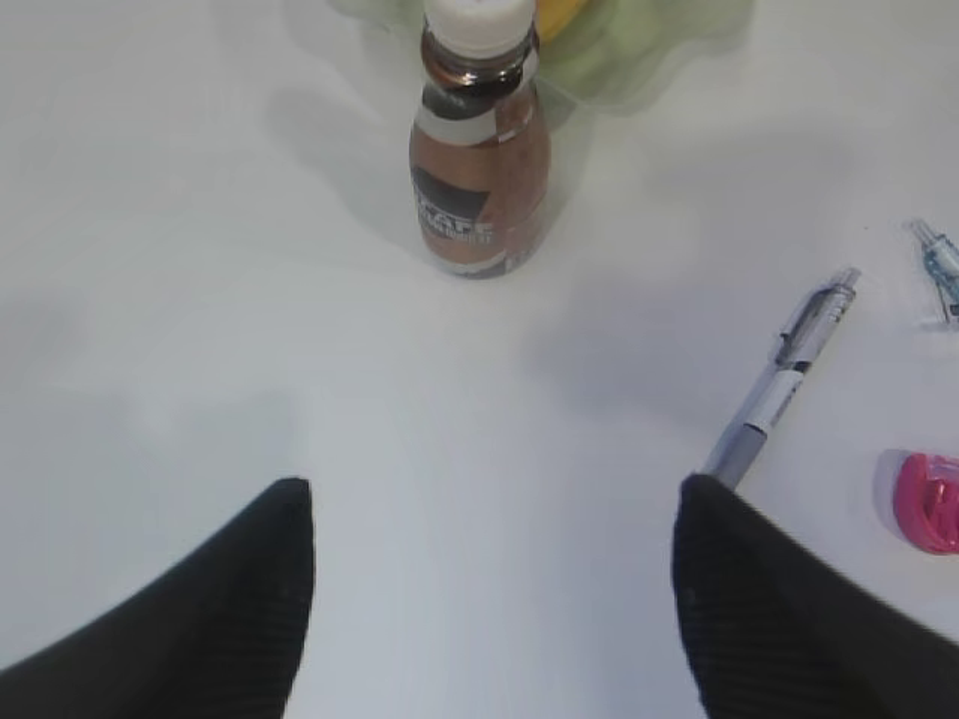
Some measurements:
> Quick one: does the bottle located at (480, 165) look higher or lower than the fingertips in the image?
Higher
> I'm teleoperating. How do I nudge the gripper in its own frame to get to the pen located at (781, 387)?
5.2 inches to the right, 2.7 inches down, 7.9 inches forward
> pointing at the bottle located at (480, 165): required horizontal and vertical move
0.1 inches to the left, 1.4 inches up
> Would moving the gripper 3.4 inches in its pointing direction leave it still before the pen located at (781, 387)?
Yes
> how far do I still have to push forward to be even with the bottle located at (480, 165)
6.6 inches
